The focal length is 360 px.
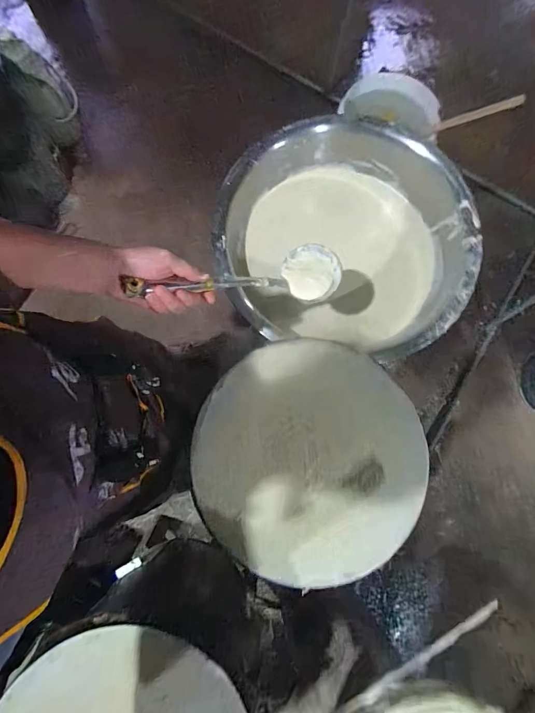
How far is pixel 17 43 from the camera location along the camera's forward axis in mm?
1296

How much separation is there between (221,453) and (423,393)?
116.6 cm

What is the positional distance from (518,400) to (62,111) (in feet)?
7.57

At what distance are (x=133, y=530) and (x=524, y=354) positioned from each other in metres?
1.78

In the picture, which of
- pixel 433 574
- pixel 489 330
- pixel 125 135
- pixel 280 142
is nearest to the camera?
pixel 280 142

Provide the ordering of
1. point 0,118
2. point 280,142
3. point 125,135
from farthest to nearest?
1. point 125,135
2. point 0,118
3. point 280,142

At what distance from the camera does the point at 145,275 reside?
1.311 ft

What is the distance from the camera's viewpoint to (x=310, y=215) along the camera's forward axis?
0.88 metres

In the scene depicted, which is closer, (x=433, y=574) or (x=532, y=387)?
(x=433, y=574)

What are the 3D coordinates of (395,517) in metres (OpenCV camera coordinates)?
(0.208, 0.261, 0.580)

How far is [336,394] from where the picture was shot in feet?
1.95

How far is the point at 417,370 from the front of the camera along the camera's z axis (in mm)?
1530

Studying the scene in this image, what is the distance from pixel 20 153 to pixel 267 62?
4.130 ft

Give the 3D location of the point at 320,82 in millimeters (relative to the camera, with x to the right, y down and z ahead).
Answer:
(266, -1374, 1793)

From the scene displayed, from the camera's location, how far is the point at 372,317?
2.738ft

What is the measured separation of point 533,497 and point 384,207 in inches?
52.61

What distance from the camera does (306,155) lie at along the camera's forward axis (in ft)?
2.84

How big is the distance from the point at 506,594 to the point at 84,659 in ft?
5.19

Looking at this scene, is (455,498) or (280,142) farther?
(455,498)

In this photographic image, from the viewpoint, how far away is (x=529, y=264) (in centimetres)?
165.5

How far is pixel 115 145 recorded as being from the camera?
1708 millimetres

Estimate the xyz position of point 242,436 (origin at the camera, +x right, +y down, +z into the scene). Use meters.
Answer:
(-0.042, 0.135, 0.608)
